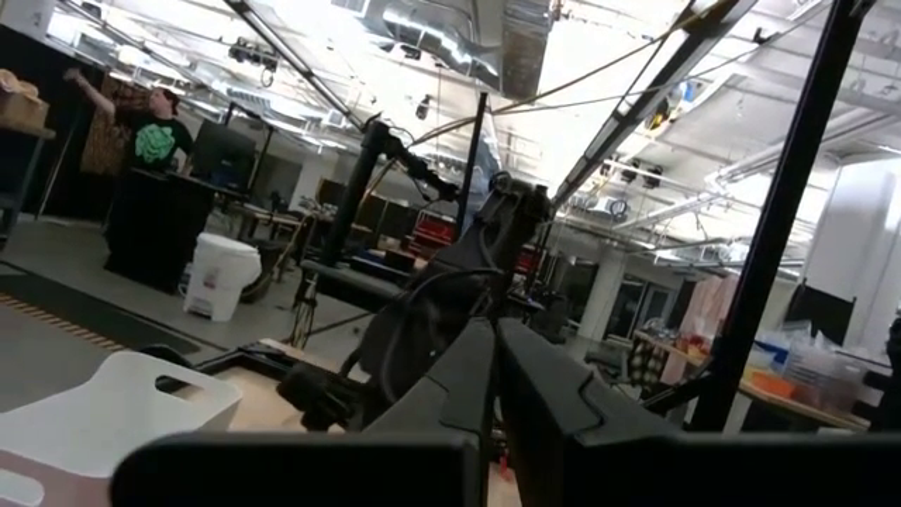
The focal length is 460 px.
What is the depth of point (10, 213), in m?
3.527
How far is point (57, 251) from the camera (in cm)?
396.3
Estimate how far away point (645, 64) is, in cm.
300.6
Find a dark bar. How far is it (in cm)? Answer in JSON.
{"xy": [762, 272], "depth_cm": 67.4}
